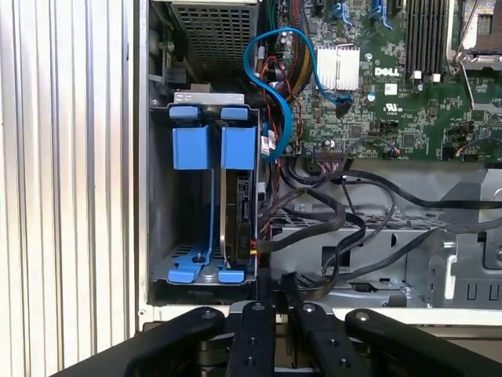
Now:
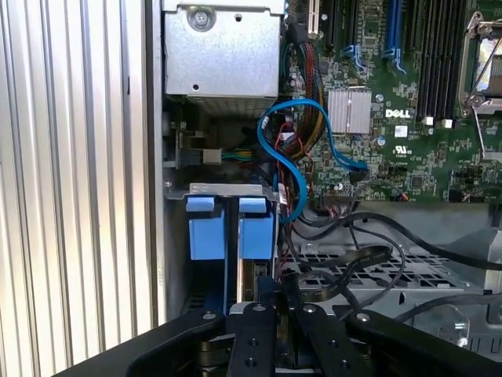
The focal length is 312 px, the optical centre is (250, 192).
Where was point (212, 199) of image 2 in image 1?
[195, 108]
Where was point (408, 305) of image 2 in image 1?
[400, 246]
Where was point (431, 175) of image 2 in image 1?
[423, 133]
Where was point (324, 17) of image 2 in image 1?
out of view
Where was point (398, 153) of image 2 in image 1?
[389, 111]
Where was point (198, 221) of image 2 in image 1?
[181, 129]
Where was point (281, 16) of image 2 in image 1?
out of view
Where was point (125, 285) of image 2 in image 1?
[118, 244]
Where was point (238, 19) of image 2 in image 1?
out of view
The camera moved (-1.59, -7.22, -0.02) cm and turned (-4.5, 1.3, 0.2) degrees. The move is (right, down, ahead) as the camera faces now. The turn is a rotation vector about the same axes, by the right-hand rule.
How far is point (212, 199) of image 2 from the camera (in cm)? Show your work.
Match in image 1: (195, 108)
Lens distortion: small
With the camera's turn undone = (195, 108) rotated by (4.5, -1.3, -0.2) degrees = (186, 81)
Parallax in y = 81 - 199 = -118 px
Pixels from centre = 81 - 192 = -111 px
Depth = (focal length × move down - pixels from centre × move ahead) / parallax = (312 × (-7.22) - (-111) × (-0.02)) / (-118) = (-2252.64 - 2.22) / (-118) = -2254.86 / (-118) = 19.1 cm
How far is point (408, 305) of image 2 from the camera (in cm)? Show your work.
Match in image 1: (400, 246)
Lens distortion: small
With the camera's turn undone = (400, 246) rotated by (4.5, -1.3, -0.2) degrees = (390, 220)
Parallax in y = 220 - 305 = -85 px
Pixels from centre = 220 - 192 = 28 px
Depth = (focal length × move down - pixels from centre × move ahead) / parallax = (312 × (-7.22) - 28 × (-0.02)) / (-85) = (-2252.64 - (-0.56)) / (-85) = -2252.08 / (-85) = 26.5 cm
